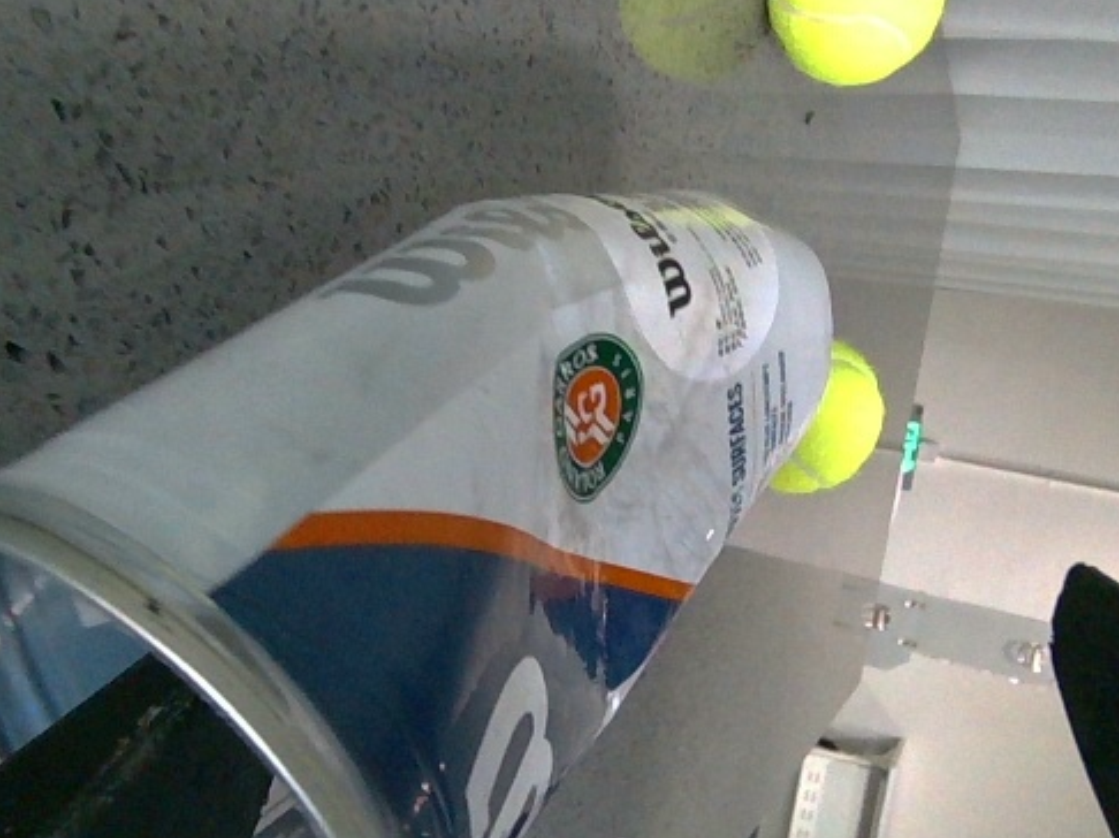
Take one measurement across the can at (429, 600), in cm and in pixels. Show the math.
Real size ≈ 7.2 cm
Opposite edges: (272, 317), (542, 802)
Size in the image = √((542 − 272)² + (802 − 317)²) = 555 px
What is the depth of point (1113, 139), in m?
0.919
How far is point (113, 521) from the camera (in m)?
0.080
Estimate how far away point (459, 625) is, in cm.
9.9
